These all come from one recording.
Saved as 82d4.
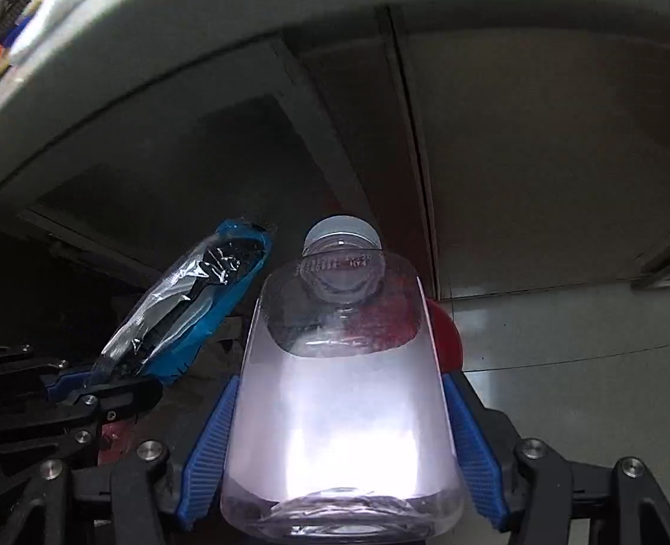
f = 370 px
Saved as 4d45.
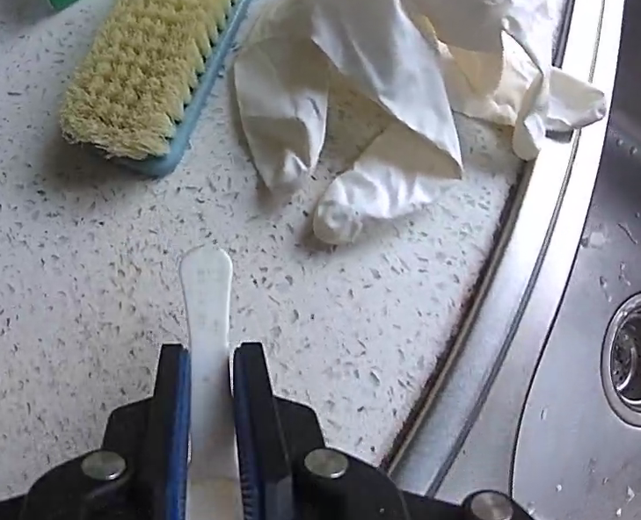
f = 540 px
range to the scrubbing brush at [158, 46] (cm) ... 14
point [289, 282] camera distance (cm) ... 15
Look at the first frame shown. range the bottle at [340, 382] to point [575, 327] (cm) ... 73
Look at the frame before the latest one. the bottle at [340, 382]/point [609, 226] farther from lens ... point [609, 226]
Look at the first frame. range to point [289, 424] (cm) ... 9
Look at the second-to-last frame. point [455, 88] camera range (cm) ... 17
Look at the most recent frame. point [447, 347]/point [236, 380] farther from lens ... point [447, 347]
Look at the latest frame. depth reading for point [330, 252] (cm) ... 15
